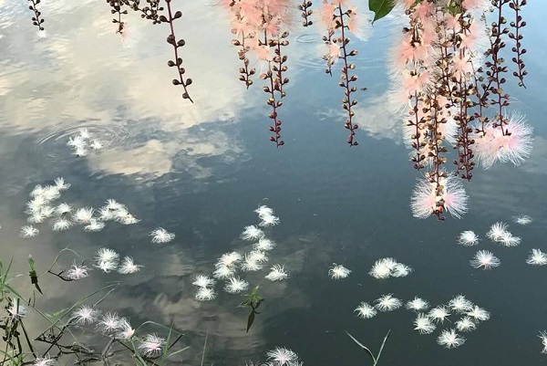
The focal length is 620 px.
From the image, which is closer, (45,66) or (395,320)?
(395,320)

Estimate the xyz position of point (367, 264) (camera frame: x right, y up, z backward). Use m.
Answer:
(0.32, -0.27, -2.09)

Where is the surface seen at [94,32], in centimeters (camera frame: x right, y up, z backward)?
(-103, 86, -356)

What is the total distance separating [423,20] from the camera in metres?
0.78

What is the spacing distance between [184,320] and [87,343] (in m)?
0.30

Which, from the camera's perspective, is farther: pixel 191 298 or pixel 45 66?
pixel 45 66

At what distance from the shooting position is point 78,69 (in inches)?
128

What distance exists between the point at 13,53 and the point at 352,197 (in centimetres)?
221

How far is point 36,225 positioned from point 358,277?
126 centimetres

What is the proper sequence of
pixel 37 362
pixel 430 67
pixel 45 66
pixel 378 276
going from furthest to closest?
pixel 45 66 > pixel 378 276 > pixel 37 362 > pixel 430 67

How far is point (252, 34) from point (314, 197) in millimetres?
1511

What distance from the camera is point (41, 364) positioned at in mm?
1655

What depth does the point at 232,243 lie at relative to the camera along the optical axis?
225cm

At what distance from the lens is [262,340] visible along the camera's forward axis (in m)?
1.88

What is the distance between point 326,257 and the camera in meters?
2.13

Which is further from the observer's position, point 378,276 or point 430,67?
point 378,276

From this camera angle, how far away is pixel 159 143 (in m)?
2.72

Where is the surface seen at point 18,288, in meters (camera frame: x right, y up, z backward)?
(-0.86, -0.36, -2.10)

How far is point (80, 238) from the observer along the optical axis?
7.69 feet

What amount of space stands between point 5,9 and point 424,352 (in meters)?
3.30

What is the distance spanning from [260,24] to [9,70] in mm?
2836

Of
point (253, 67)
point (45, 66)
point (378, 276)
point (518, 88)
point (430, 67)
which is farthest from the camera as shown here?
point (45, 66)

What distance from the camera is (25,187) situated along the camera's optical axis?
2.60m
